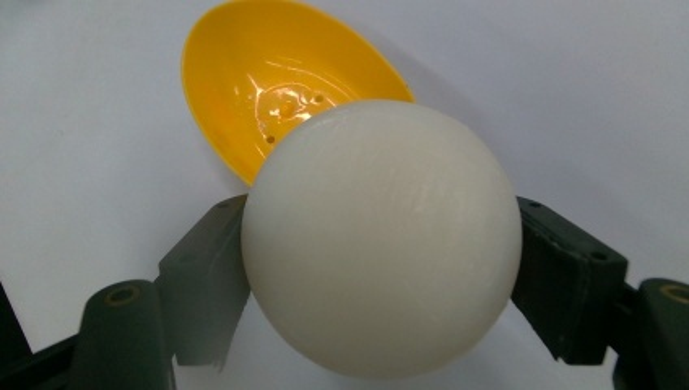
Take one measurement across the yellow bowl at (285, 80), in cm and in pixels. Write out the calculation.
Physical span ≈ 8.3 cm
Edge pixels: (193, 116), (353, 32)
Span in the image = √((353 - 193)² + (116 - 32)²) = 181 px
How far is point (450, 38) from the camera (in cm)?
20.1
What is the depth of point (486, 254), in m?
0.066
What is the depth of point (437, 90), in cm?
19.5
